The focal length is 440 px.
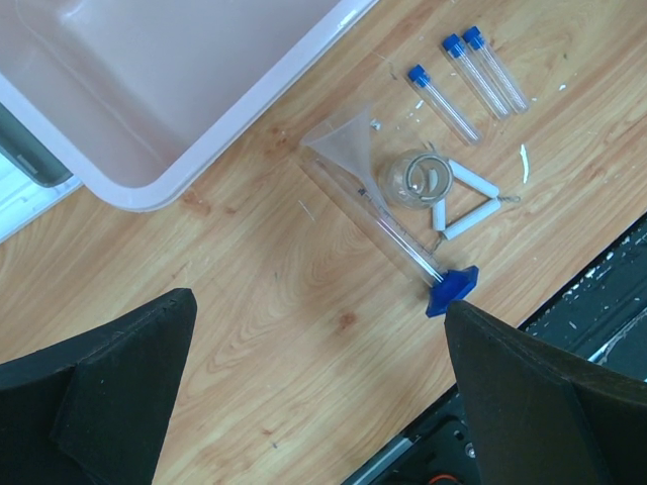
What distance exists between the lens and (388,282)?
0.392 metres

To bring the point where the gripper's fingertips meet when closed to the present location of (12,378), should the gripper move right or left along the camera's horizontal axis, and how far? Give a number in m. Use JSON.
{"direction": "left", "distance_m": 0.050}

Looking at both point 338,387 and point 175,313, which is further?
point 338,387

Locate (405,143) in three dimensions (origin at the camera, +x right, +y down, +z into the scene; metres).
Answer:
(0.071, -0.085, 0.378)

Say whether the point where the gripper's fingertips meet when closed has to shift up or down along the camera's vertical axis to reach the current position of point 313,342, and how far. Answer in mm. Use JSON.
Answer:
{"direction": "down", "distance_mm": 70}

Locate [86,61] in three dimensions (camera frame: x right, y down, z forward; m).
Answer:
(-0.192, -0.147, 0.350)

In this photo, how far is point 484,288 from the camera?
39.6cm

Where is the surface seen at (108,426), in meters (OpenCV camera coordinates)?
(-0.045, 0.039, 0.090)

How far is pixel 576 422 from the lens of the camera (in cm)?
7.2

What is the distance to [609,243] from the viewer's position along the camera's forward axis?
396 mm

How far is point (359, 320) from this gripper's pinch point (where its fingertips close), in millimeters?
254

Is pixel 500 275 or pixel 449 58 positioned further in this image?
pixel 500 275

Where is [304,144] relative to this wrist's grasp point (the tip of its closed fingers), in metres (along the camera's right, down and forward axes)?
(-0.012, -0.095, 0.187)

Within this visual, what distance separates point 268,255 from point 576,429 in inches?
12.84

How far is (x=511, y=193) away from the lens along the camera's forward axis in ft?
1.268

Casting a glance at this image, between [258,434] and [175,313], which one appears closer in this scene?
[175,313]

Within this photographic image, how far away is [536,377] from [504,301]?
0.338 m

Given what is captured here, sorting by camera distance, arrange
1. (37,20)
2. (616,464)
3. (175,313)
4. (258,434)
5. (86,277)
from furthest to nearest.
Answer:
(258,434)
(86,277)
(37,20)
(175,313)
(616,464)

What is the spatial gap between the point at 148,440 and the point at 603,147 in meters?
0.423

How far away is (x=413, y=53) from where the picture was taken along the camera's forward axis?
36.8 centimetres

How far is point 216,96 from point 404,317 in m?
0.252

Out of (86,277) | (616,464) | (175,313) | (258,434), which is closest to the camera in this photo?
(616,464)

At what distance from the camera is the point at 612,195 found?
390 mm

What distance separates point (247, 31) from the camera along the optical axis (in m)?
0.358

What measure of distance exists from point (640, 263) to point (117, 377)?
45.4 centimetres

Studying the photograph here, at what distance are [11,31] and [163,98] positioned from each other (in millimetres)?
109

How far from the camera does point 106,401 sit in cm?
8.9
